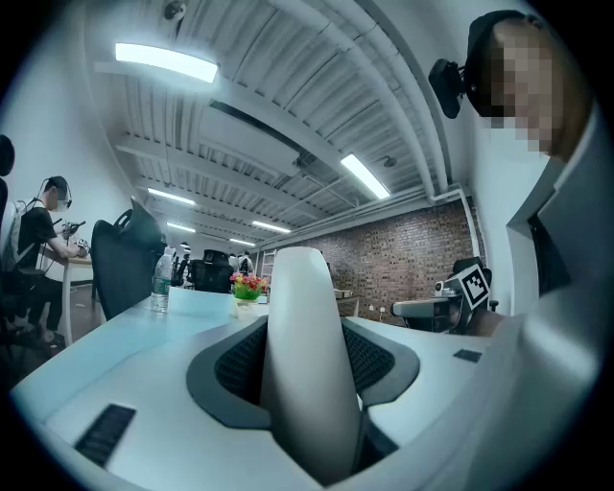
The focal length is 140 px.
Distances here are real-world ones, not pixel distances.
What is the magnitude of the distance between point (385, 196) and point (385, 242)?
1264mm

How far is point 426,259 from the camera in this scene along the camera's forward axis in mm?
2469

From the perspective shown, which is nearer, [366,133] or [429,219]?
[366,133]

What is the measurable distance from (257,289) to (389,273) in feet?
10.564

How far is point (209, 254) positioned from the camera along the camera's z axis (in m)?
1.373

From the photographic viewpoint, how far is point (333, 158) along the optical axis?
2.039 meters

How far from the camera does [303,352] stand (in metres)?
0.082

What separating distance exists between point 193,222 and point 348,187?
16.597 ft

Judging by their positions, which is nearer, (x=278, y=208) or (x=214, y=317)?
(x=214, y=317)

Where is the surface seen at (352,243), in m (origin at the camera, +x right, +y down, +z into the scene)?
(1.261, -0.059, 3.864)

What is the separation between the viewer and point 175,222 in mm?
3874

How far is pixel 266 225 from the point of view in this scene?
169.14 inches

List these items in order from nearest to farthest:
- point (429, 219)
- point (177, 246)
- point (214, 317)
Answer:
point (214, 317)
point (429, 219)
point (177, 246)

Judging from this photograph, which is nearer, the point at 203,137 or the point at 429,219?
the point at 203,137

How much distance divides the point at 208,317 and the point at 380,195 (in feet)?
9.169

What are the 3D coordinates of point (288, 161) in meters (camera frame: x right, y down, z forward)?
(-0.288, -1.322, 2.086)

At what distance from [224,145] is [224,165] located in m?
0.873

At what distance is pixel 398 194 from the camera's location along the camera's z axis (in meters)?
2.601

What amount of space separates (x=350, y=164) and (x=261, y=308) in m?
1.972

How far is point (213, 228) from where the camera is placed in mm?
4729

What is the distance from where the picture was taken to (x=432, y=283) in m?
2.287

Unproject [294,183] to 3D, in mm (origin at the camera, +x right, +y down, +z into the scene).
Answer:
(-281, -1386, 3092)

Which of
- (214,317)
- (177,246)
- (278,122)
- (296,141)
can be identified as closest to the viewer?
(214,317)
